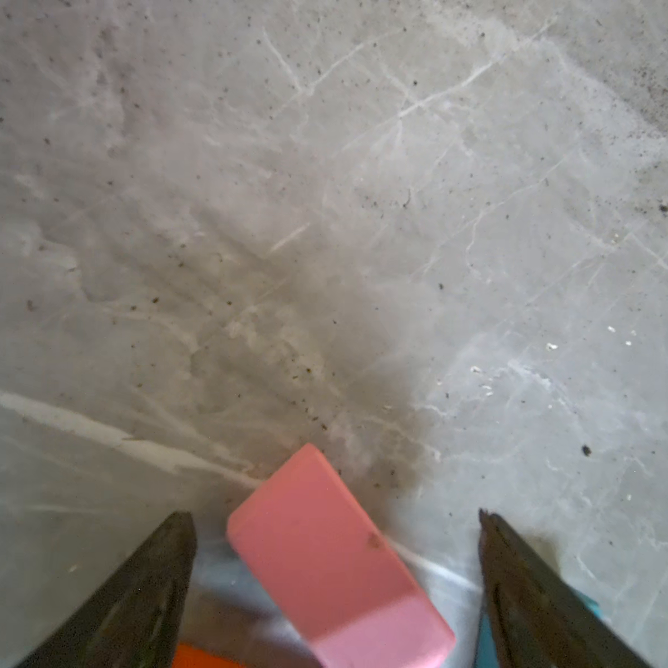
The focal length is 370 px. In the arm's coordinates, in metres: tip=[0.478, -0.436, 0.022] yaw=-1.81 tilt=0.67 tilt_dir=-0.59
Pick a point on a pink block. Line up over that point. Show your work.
Pink block: at (329, 561)
Spot straight below the gripper: (330, 534)
Offset right in the image ≈ -0.003 m
Offset up in the image ≈ -0.002 m
Image right, in the arm's axes = (cos(yaw), sin(yaw)) = (cos(-1.81), sin(-1.81)) = (-0.237, -0.972)
Image up, in the arm's axes = (-sin(yaw), cos(yaw)) = (0.972, -0.237)
Move = offset right × image right + offset up × image up = -0.003 × (-0.237, -0.972) + (-0.002) × (0.972, -0.237) = (-0.001, 0.003) m
Target = tip + move = (0.478, -0.436) + (-0.001, 0.003) = (0.477, -0.433) m
Length of the move = √((-0.001)² + 0.003²) = 0.003 m
Lined up before moving (within 0.02 m)? 0.003 < 0.02, so yes
